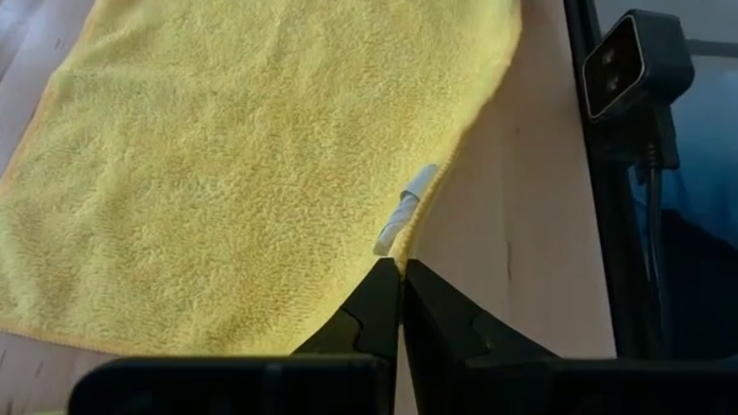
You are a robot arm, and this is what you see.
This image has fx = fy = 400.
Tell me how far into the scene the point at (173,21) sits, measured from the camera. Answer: 0.259 metres or so.
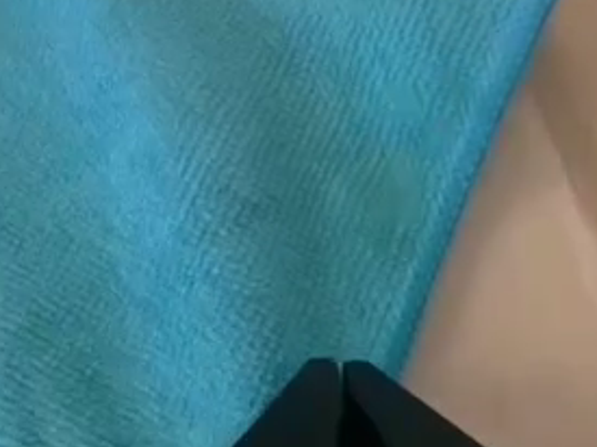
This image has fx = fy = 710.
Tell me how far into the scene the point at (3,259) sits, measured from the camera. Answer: 0.124 metres or so.
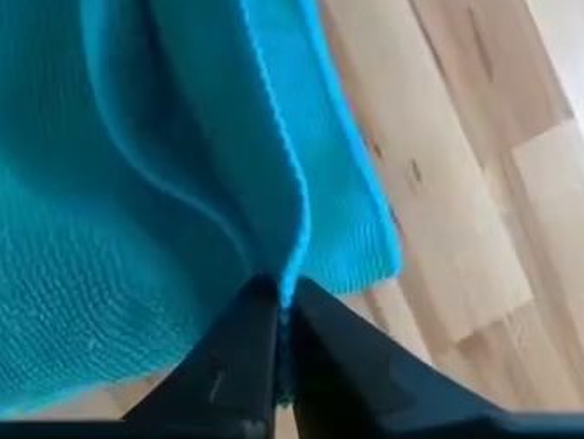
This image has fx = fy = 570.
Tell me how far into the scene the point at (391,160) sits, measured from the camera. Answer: 0.187 metres or so.
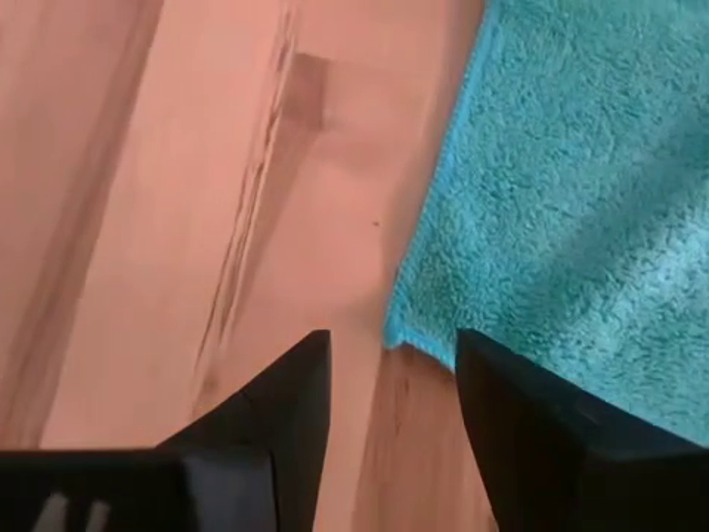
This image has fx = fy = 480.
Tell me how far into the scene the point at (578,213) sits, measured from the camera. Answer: 0.152 metres or so.
